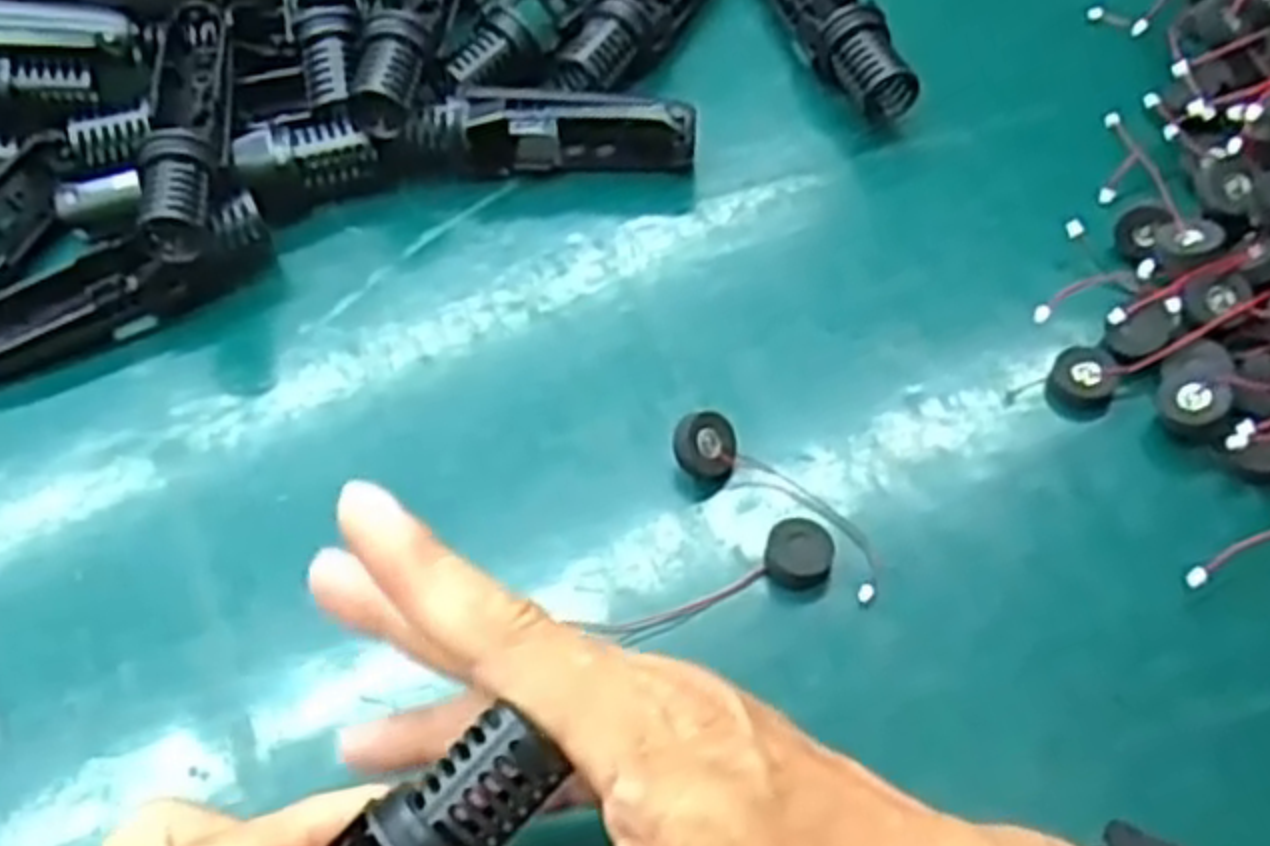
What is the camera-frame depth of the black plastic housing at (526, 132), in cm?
47.6
